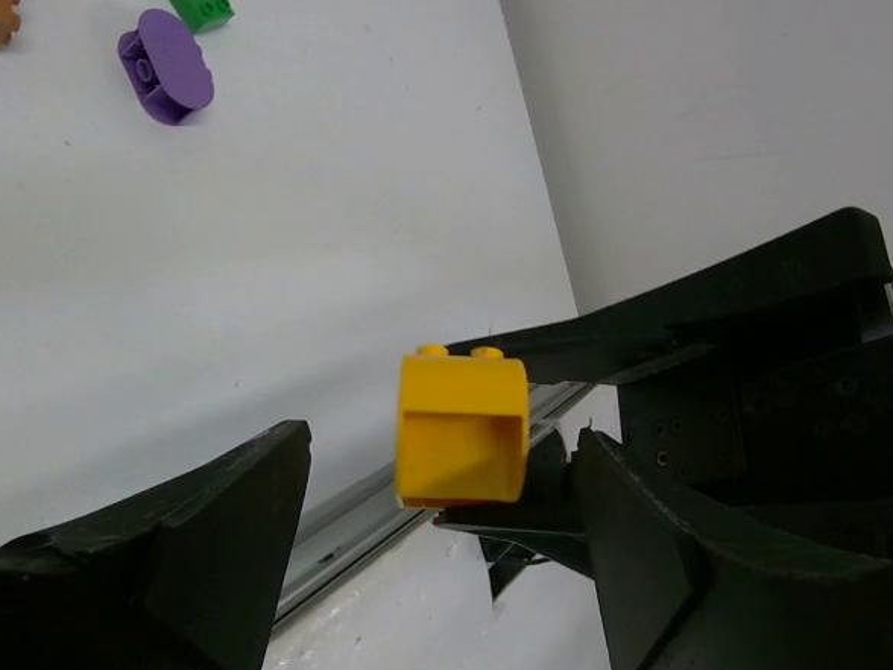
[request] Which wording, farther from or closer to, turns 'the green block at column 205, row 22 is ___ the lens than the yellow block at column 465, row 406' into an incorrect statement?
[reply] closer to
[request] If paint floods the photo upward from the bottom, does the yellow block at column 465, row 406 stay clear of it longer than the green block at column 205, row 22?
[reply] no
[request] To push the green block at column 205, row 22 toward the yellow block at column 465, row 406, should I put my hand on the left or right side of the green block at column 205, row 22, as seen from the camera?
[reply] left
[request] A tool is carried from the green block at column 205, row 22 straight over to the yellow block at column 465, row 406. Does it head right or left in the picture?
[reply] right
